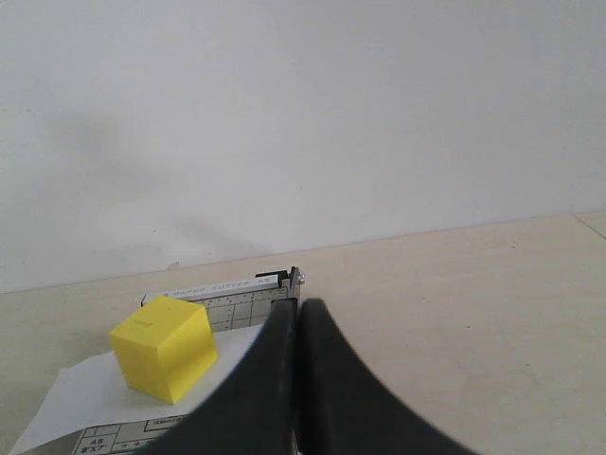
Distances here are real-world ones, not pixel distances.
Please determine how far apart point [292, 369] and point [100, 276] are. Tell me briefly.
Roughly 71.3 centimeters.
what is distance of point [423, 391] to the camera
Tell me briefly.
Estimated at 42.3 centimeters.
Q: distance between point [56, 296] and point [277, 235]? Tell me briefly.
It comes to 34.1 centimeters.
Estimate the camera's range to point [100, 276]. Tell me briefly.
Estimated at 72.7 centimeters.
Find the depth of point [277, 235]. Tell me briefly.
About 69.8 centimeters from the camera.
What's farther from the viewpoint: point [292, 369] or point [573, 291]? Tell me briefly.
Point [573, 291], by depth.
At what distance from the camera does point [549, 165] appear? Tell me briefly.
Depth: 64.9 centimeters.
